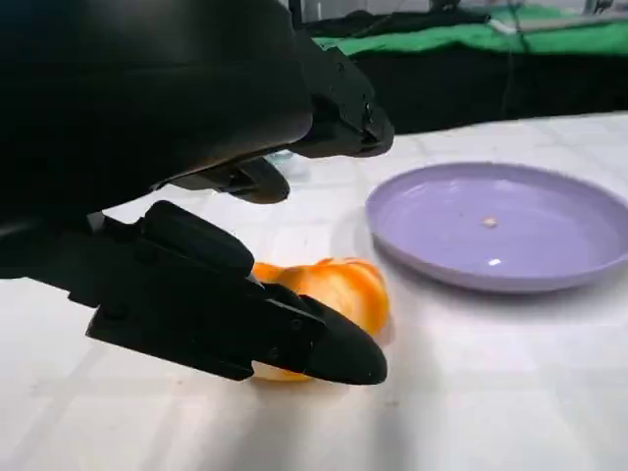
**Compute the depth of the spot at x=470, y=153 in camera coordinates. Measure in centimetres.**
48.7

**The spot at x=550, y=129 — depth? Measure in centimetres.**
54.7

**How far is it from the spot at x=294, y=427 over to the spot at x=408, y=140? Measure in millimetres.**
449

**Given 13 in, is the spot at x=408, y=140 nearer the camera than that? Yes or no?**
No.

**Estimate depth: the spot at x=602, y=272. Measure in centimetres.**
23.1

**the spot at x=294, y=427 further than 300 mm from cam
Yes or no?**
No.

